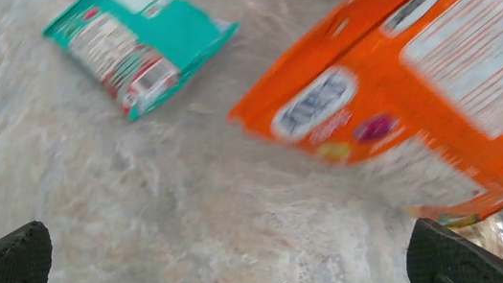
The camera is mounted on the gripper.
Question: Keeping the teal packet at (141, 37) visible while masking the orange packet at (411, 80), from which side of the image should a card slide in: right or left?
Answer: right

Question: Is the statement 'the teal packet at (141, 37) is to the left of the gripper, as the camera sees it' false or true?
Answer: true

Question: In a selfie-style mirrored version of this photo, is the orange packet at (411, 80) on the right side?
Answer: no

Question: Suppose both were swapped for identical balls at the same spots. Which ball would appear larger, the teal packet at (141, 37) or the orange packet at (411, 80)?
Answer: the orange packet

